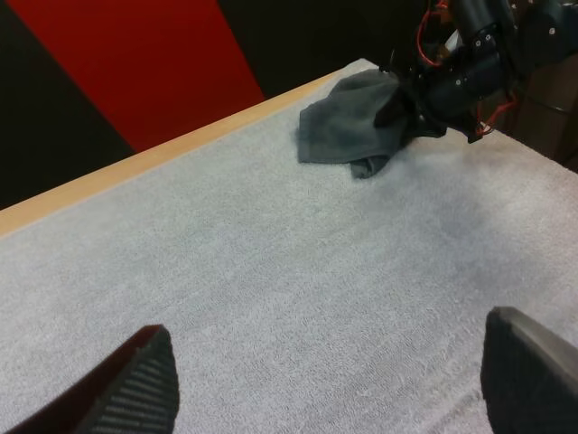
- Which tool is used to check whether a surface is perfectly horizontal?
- A spirit level.
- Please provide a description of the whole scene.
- A black robotic arm with red cables reaches in from the upper right and is at a dark grey, crumpled cloth on a pale, textured surface. Most of the surface is empty, and a wooden edge runs along its far side in front of red and black areas. Two dark gripper fingers appear at the lower edge of the view.
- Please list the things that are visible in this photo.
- The photo shows a dark grey cloth, a black robotic arm with red cables, a light grey surface with a wooden edge, red and black areas in the background, and two dark gripper fingers.
- From the camera's point of view, how much farther is the spot at x=127, y=117 than the spot at x=259, y=153 (centimeters)?
- 24 cm
- Work out how far the crumpled towel at x=339, y=127 is from the camera's viewpoint. Answer in centimeters.
- 68 cm
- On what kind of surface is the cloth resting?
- The cloth is resting on a light grey, textured surface with a wooden edge.
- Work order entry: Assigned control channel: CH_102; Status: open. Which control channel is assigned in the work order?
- The assigned control channel is CH_102.
